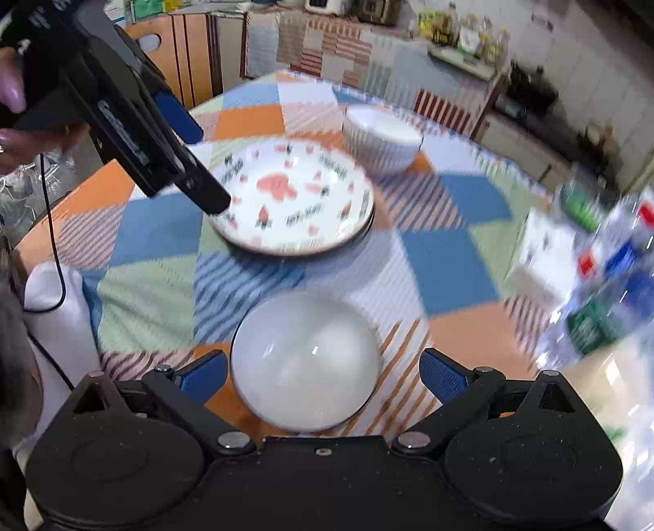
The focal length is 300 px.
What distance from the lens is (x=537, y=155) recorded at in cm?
97.4

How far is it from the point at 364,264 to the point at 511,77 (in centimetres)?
139.9

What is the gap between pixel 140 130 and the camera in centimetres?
10.5

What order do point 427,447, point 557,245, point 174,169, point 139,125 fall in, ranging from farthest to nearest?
point 557,245, point 174,169, point 139,125, point 427,447

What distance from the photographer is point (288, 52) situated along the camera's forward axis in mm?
1257

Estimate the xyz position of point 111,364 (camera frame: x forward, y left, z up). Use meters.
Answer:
(0.257, 0.223, -0.086)

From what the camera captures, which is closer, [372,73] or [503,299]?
[503,299]

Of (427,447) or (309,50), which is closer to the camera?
(427,447)

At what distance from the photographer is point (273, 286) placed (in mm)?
329

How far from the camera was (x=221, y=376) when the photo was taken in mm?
118

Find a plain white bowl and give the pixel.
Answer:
[307,360]

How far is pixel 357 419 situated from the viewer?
0.262 m

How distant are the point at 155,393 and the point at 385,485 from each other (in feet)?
0.208

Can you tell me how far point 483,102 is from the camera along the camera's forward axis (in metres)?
0.964

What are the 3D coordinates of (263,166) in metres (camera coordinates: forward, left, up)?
(0.388, 0.080, 0.159)

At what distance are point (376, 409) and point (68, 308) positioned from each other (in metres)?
0.336

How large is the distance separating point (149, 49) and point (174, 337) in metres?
0.698

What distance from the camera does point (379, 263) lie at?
1.182 ft
